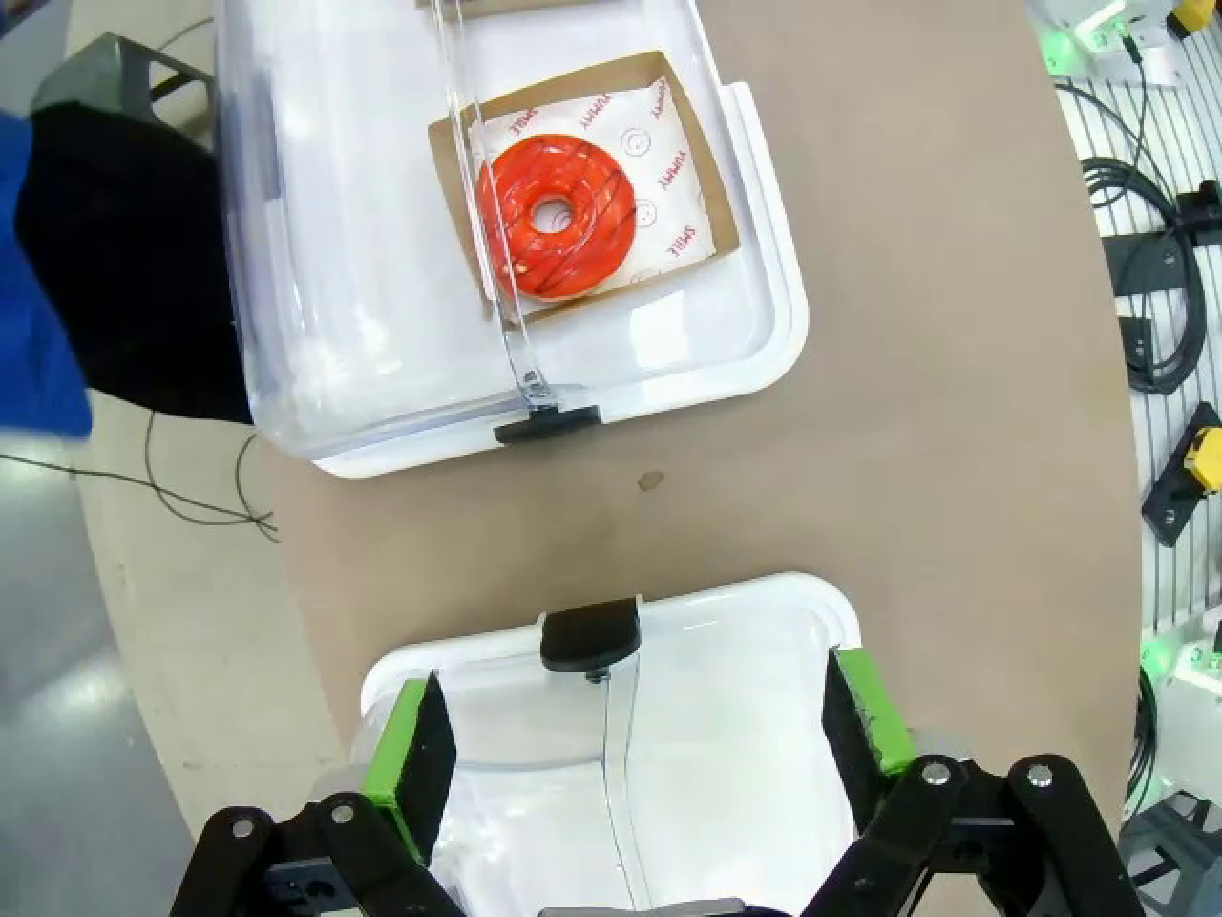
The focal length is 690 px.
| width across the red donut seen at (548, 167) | 81 mm |
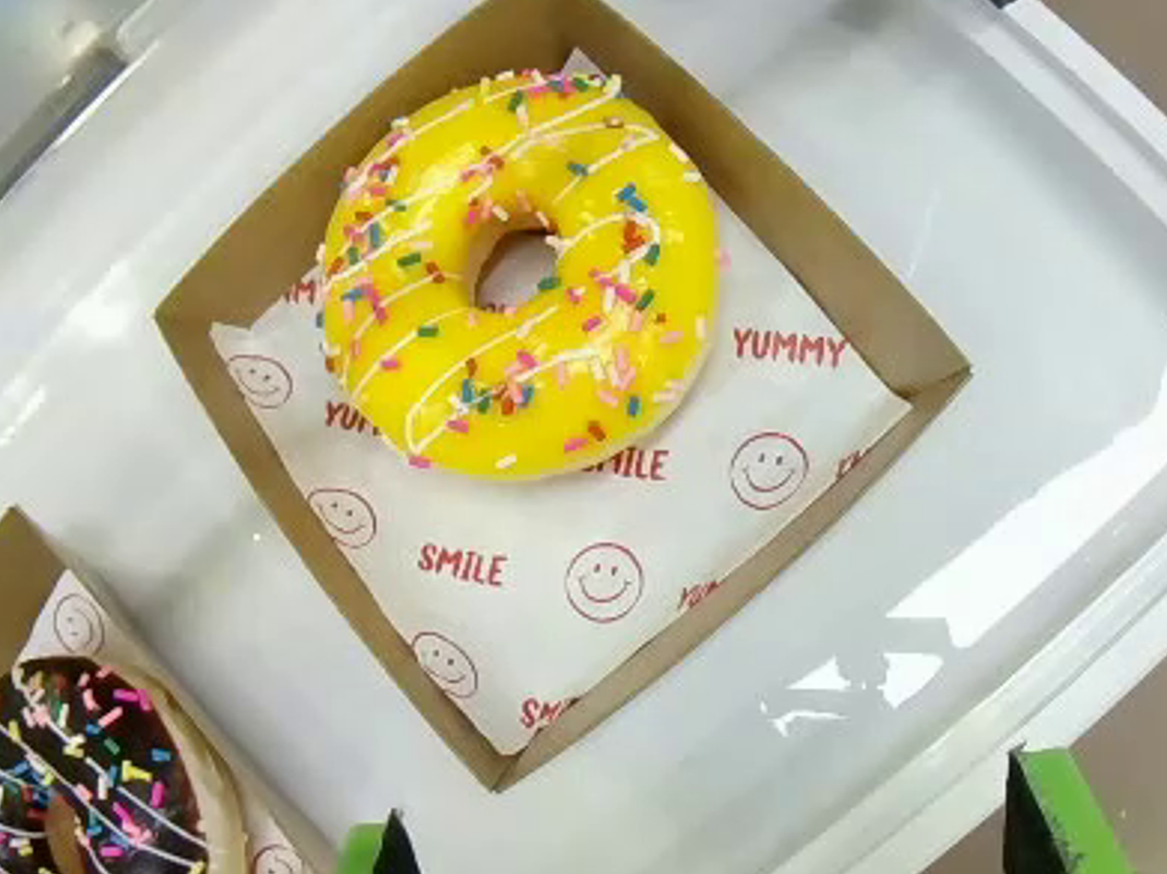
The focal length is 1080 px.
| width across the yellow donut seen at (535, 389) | 87 mm |
